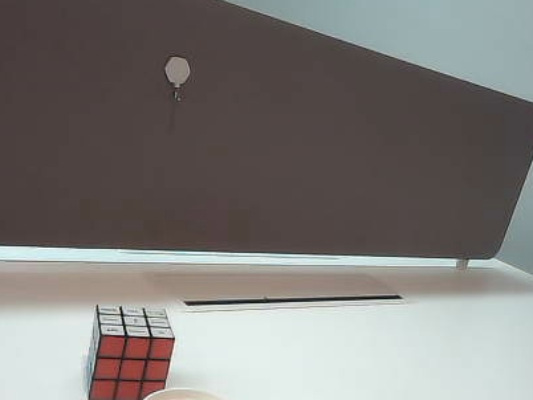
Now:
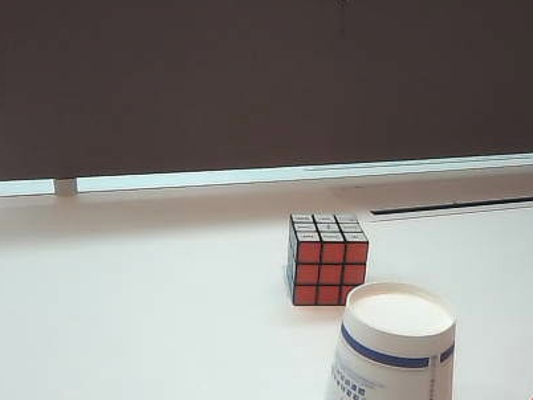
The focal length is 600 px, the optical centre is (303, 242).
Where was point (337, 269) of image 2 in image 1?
[140, 364]
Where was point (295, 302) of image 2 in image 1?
[91, 398]
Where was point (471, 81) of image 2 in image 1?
[287, 187]
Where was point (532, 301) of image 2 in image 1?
out of view
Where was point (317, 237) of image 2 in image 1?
[122, 331]
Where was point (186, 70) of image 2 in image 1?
out of view
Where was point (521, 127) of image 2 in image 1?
[329, 232]
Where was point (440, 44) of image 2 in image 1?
[262, 151]
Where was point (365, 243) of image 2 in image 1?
[171, 339]
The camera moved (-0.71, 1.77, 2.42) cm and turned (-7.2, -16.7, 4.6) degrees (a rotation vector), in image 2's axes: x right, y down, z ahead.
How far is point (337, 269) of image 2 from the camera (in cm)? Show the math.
Same point in image 1: (140, 364)
Lens distortion: small
Without the rotation = (140, 364) rotated by (7.2, 16.7, -4.6) degrees = (327, 289)
Disparity in y = 289 - 269 = 20 px
Pixels from centre = 289 - 242 = 47 px
Depth = (focal length × move down - pixels from centre × move ahead) / disparity = (600 × 1.77 - 47 × 2.42) / 20 = (1062 - 113.74) / 20 = 948.26 / 20 = 47.4 cm
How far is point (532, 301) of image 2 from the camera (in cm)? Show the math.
Same point in image 1: out of view, so can't triangulate
Depth ≈ 52.1 cm
